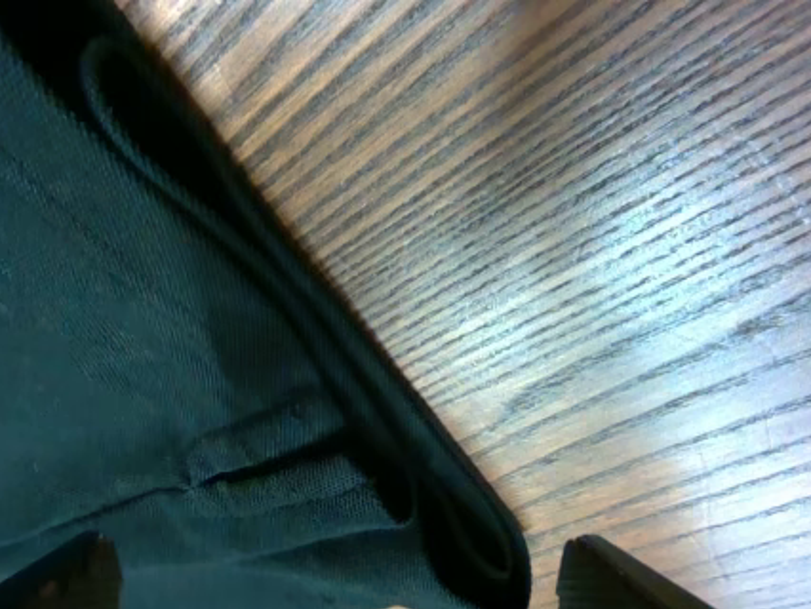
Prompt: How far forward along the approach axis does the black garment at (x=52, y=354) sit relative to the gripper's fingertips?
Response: Roughly 2.1 in.

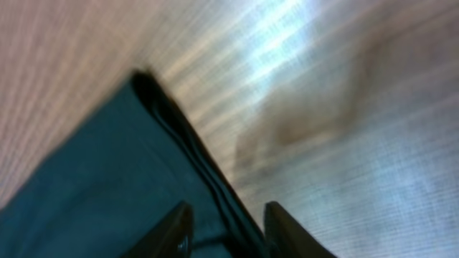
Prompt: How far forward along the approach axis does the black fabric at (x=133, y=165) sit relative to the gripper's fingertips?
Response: Roughly 2.4 in.

